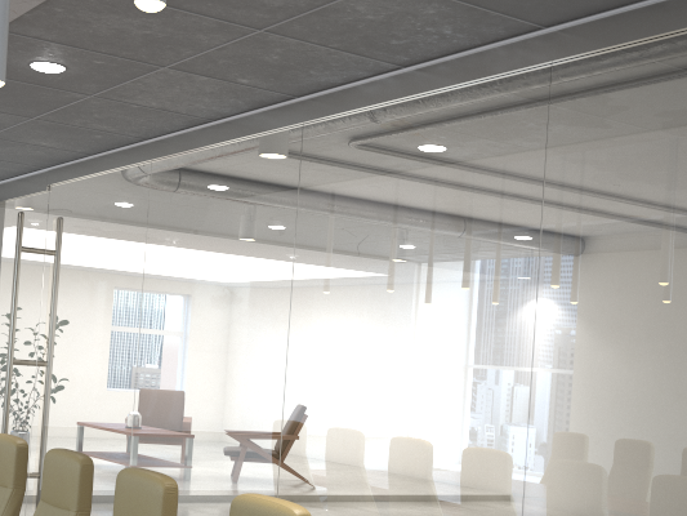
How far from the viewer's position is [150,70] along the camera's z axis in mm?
6567

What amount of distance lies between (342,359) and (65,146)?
12.3 ft

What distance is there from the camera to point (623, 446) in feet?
15.9

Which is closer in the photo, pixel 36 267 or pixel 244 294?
pixel 244 294

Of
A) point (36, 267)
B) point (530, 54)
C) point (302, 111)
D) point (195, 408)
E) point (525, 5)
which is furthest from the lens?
point (36, 267)

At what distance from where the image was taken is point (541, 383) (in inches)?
207

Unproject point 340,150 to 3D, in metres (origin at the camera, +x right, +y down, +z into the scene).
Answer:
(-0.02, -0.62, 6.70)

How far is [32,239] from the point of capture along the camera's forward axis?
1045 cm

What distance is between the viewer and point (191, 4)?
17.5 ft

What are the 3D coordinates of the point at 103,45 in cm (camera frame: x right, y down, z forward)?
(-128, -113, 610)

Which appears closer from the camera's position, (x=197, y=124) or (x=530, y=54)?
(x=530, y=54)

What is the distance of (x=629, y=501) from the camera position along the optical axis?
4.79 meters

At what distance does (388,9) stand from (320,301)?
1995 millimetres

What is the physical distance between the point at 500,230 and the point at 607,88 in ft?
2.73

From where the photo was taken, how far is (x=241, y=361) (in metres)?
7.31

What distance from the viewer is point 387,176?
633 cm

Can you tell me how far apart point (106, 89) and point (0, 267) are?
179 inches

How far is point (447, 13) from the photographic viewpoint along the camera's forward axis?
5298 mm

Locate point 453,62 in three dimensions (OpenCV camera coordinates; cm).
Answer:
(55, -99, 596)

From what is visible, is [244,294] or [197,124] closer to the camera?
[244,294]

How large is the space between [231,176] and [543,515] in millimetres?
3458

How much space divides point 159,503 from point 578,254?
2155mm

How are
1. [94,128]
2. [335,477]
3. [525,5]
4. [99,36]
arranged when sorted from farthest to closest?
[94,128] > [335,477] > [99,36] > [525,5]
